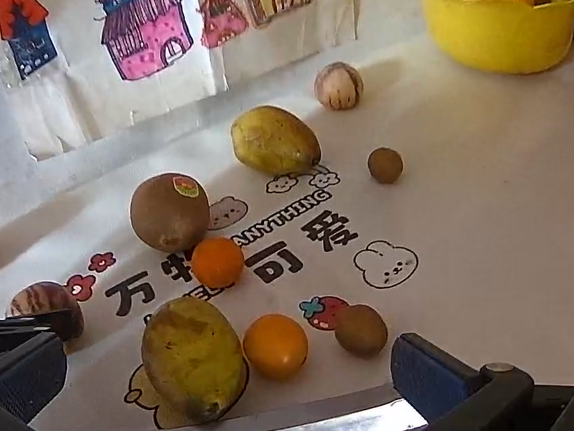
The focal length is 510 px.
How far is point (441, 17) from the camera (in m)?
0.45
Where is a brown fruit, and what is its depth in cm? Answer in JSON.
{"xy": [361, 328], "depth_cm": 25.8}
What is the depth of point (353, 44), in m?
0.54
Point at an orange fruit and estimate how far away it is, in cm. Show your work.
Position in the image: (276, 346)
Edges: (252, 322), (300, 370)
Size in the image = sqrt((300 - 252)^2 + (370 - 322)^2) = 68 px
Real size ≈ 3.7 cm
Distance from the camera = focal length * real size / size in the image = 510 * 3.7 / 68 = 27.8 cm
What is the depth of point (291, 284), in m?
0.32
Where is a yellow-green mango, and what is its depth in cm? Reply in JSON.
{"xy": [193, 358], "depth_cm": 23.4}
